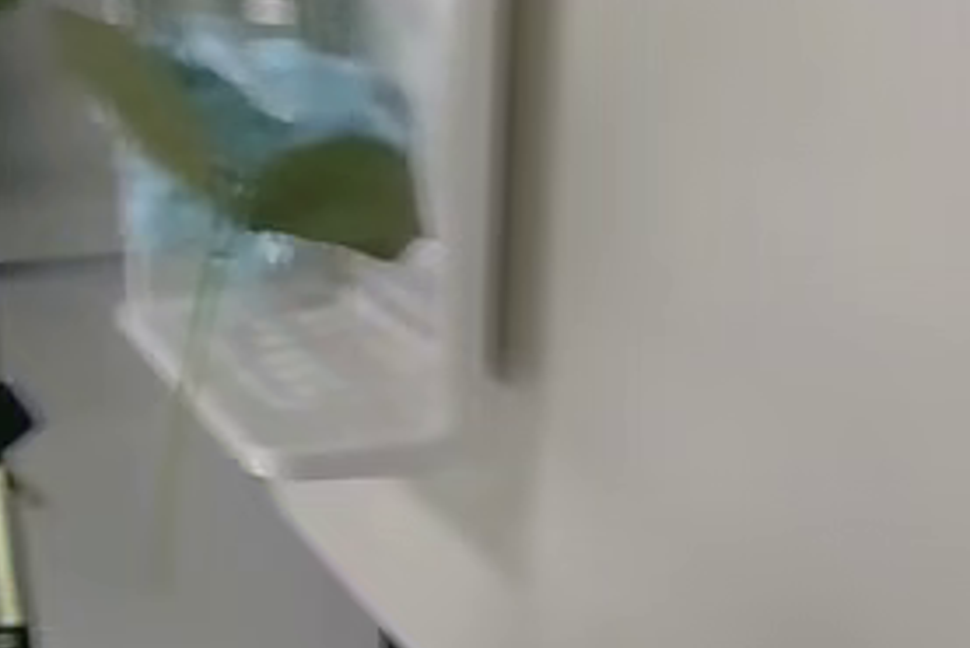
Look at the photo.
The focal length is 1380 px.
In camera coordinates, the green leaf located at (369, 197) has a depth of 0.69 meters.
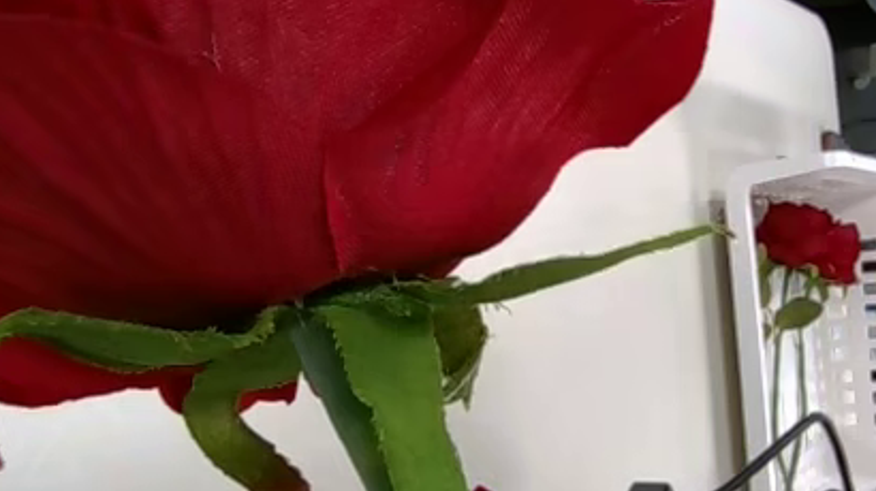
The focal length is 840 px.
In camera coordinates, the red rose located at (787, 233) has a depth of 0.83 meters.
